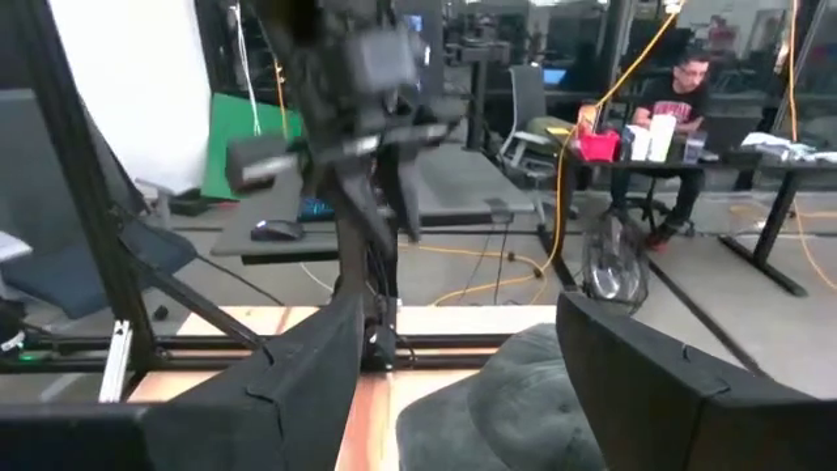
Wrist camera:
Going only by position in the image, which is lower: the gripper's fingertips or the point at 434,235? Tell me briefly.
The gripper's fingertips are lower in the image.
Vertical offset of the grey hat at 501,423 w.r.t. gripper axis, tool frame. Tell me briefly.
Jog 23.6 cm down.
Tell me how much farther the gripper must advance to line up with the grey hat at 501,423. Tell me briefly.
Close to 20.0 cm.
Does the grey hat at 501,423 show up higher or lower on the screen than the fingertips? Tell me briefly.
In the photo, the grey hat at 501,423 appears lower than the fingertips.
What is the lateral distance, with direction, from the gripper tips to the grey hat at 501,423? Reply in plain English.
5.6 cm to the right to line up with the grey hat at 501,423.
